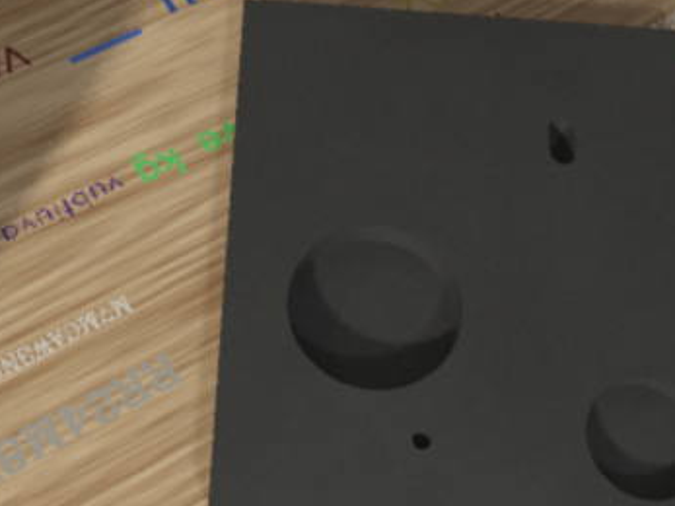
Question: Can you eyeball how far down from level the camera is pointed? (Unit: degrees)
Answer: 65°

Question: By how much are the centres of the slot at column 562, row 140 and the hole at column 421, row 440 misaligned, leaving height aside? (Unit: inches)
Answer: 4 inches

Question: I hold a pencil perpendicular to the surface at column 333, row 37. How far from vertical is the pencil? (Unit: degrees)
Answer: 0°

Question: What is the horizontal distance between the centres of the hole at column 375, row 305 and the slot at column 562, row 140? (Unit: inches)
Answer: 3 inches

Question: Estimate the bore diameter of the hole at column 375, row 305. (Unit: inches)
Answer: 2 inches

